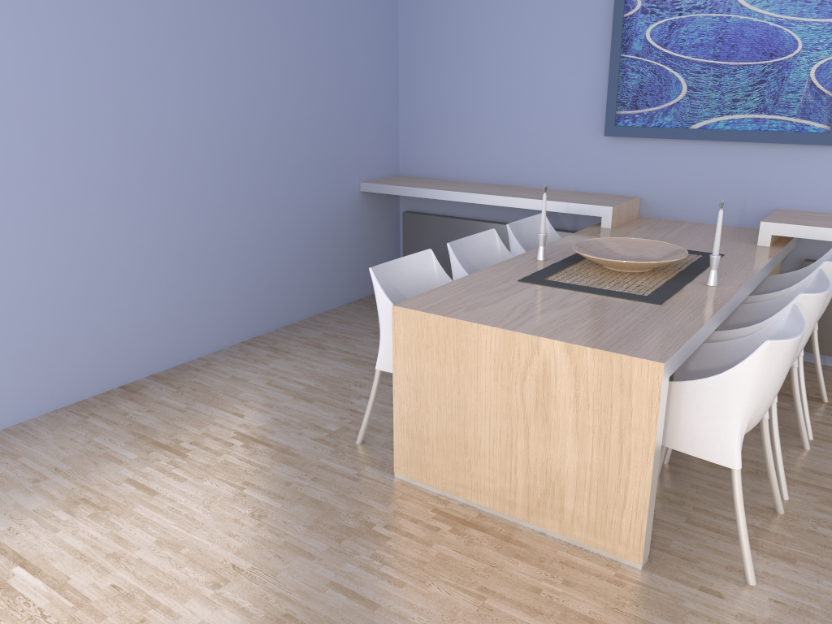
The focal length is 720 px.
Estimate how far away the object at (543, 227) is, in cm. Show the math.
Endpoints: (546, 187), (541, 261)
Physical size ~ 33.9 cm
Size in the image = sqrt((546 - 541)**2 + (261 - 187)**2) = 74 px
Distance = focal length * physical size / size in the image = 720 * 33.9 / 74 = 329.8 cm
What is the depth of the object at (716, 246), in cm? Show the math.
Endpoints: (721, 201), (711, 286)
Physical size ~ 34.3 cm
Size in the image = sqrt((721 - 711)**2 + (286 - 201)**2) = 86 px
Distance = focal length * physical size / size in the image = 720 * 34.3 / 86 = 287.2 cm
